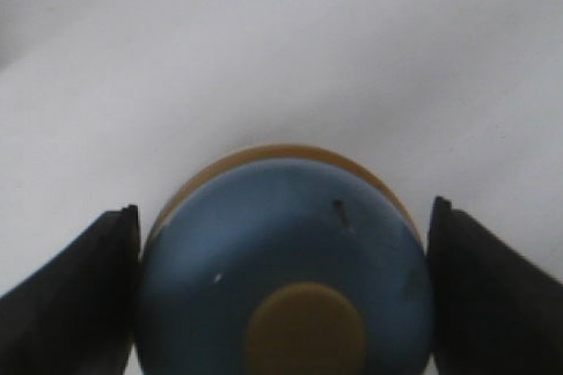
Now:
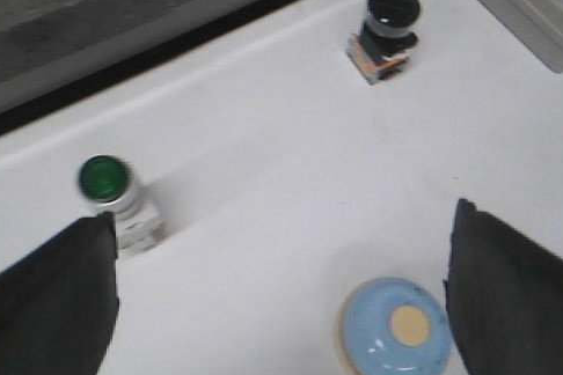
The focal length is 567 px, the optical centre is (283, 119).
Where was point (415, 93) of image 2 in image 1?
out of view
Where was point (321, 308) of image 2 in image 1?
hidden
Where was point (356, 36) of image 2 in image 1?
out of view
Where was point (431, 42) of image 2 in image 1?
out of view
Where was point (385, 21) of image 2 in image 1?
out of view
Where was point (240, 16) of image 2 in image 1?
out of view
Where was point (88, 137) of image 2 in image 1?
out of view
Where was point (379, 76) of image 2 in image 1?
out of view
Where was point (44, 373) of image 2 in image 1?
on the gripper
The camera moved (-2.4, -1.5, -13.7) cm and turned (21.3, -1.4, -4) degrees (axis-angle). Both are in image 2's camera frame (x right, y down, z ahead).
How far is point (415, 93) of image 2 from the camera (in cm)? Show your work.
Same point in image 1: out of view, so can't triangulate
Estimated depth ≈ 40.1 cm
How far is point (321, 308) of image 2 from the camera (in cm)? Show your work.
Same point in image 1: hidden, so can't triangulate
Estimated depth ≈ 32.3 cm
